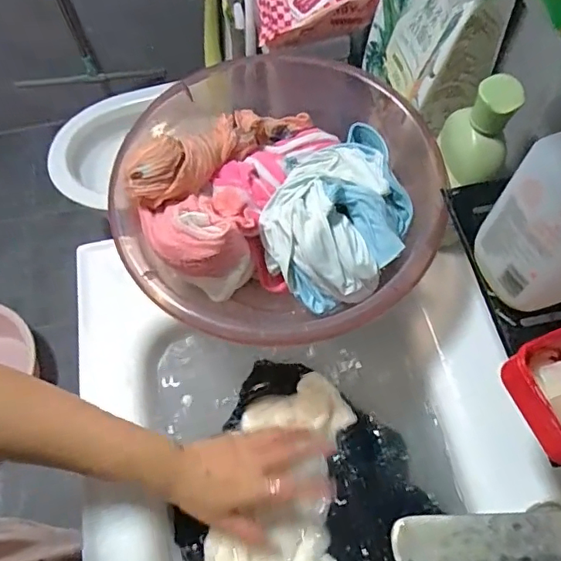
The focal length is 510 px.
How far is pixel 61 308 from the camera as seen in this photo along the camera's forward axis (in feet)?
5.624

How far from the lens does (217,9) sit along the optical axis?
117.1 centimetres

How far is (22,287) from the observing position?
5.532 ft

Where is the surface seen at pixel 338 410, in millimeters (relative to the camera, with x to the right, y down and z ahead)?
(66, 147, 571)

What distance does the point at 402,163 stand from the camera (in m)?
0.688

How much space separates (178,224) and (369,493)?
339mm

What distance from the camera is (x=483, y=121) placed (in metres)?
0.459

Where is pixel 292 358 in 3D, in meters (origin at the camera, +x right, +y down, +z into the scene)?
(0.014, 0.093, 0.606)

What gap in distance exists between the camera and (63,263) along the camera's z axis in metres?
1.668

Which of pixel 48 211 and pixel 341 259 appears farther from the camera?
pixel 48 211

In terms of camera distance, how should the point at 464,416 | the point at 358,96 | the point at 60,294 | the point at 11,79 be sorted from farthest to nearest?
the point at 60,294
the point at 11,79
the point at 358,96
the point at 464,416

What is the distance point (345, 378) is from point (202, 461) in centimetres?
20.8

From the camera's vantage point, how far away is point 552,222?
1.095ft

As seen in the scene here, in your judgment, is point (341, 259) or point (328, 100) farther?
point (328, 100)

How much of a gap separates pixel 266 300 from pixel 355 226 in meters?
0.138

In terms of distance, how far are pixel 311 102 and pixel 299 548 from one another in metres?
0.509

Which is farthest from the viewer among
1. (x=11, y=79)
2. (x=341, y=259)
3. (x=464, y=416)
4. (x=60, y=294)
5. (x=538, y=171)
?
(x=60, y=294)

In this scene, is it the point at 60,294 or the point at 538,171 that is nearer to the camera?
the point at 538,171

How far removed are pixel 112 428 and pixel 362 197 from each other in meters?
0.323

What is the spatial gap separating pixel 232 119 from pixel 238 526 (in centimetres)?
42.9

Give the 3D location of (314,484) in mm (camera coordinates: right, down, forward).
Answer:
(36, 213, 529)

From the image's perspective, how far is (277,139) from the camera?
2.068 feet

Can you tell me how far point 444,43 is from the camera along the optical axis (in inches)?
20.64
